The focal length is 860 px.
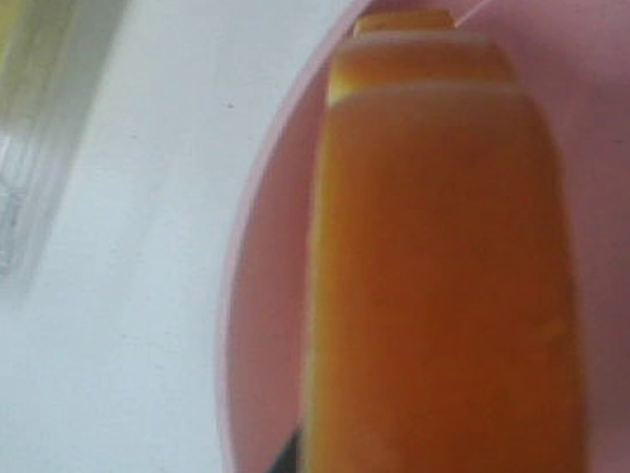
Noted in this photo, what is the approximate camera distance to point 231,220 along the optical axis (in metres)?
0.23

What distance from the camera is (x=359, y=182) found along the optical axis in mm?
65

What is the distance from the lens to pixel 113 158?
240 millimetres

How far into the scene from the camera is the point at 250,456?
19.0 cm

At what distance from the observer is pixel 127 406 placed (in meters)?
0.24

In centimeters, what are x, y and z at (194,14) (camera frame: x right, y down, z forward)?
(-3.0, -5.6, 22.5)

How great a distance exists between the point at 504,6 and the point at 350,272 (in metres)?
0.13

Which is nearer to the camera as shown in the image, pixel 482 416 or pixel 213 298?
pixel 482 416

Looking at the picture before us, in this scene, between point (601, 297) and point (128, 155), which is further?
point (128, 155)

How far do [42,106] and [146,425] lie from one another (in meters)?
0.09

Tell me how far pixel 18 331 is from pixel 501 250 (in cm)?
22.3

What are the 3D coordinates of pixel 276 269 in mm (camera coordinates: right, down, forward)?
(-8, 7, 192)

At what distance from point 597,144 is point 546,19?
0.03 meters

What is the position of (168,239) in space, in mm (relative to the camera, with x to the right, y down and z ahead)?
(-38, 1, 234)

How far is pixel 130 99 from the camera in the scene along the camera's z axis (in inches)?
9.31

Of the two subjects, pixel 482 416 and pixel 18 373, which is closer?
pixel 482 416

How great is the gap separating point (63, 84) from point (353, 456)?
20.8 cm

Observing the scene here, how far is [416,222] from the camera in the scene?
62 mm

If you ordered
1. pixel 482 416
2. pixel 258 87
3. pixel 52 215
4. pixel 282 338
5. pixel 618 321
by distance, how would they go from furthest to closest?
pixel 52 215
pixel 258 87
pixel 282 338
pixel 618 321
pixel 482 416

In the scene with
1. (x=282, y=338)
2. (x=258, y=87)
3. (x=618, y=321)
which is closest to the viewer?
(x=618, y=321)

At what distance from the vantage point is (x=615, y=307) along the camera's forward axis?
0.568 feet

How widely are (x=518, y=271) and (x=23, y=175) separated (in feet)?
0.71

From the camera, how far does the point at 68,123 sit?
0.25 metres
